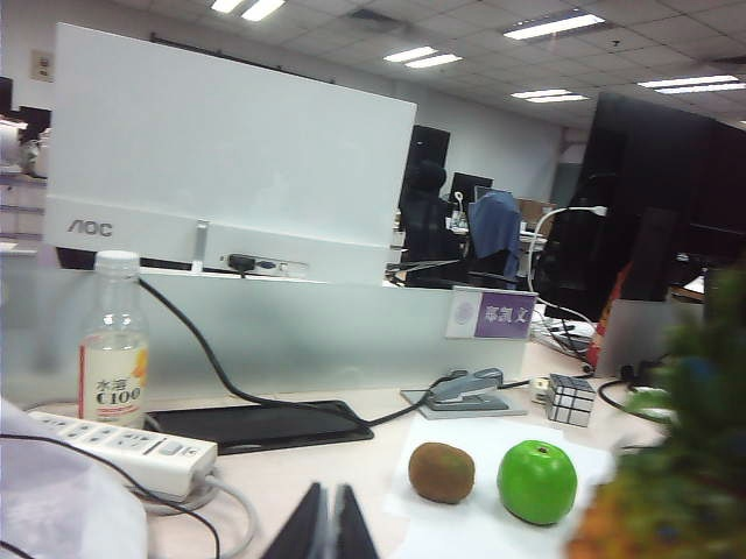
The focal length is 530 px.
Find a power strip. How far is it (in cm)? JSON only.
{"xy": [169, 465], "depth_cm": 47.0}
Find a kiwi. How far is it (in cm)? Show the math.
Location: (441, 471)
Edge pixels: (409, 466), (473, 479)
Apparent size = √((473 - 409)² + (479 - 466)²) = 65 px
Physical size ≈ 6.7 cm
Depth = focal length × physical size / apparent size = 530 × 6.7 / 65 = 54.6 cm
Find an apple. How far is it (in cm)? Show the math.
Location: (537, 478)
Edge pixels: (529, 521), (545, 442)
Apparent size = √((545 - 529)² + (521 - 442)²) = 81 px
Physical size ≈ 8.0 cm
Depth = focal length × physical size / apparent size = 530 × 8.0 / 81 = 52.3 cm
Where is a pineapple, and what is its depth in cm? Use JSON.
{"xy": [671, 503], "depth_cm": 24.0}
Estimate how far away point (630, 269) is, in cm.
117.7
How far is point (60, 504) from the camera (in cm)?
40.1
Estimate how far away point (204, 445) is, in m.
0.508
